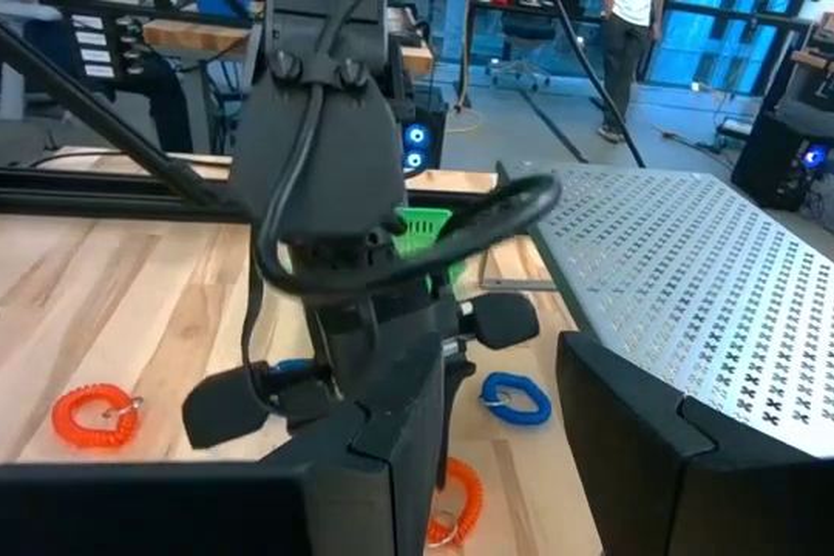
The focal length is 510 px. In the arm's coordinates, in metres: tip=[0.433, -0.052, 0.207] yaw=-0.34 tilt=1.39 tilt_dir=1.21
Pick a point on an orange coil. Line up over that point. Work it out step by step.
Orange coil: pixel (85, 437)
Going straight down, the gripper lands: below the picture
Offset right in the picture ≈ -0.229 m
Offset up in the picture ≈ 0.132 m
Picture right, in the arm's axes = (cos(yaw), sin(yaw)) = (cos(-0.34), sin(-0.34)) = (0.943, -0.333)
Picture up, in the arm's axes = (-sin(yaw), cos(yaw)) = (0.333, 0.943)
Move = offset right * picture right + offset up * picture up = -0.229 * (0.943, -0.333) + 0.132 * (0.333, 0.943) = (-0.172, 0.201) m
Target = tip + move = (0.433, -0.052) + (-0.172, 0.201) = (0.261, 0.149) m
Length of the move = sqrt((-0.172)^2 + 0.201^2) = 0.265 m
Lined up to begin with (within 0.02 m)? 0.265 >= 0.02, so no
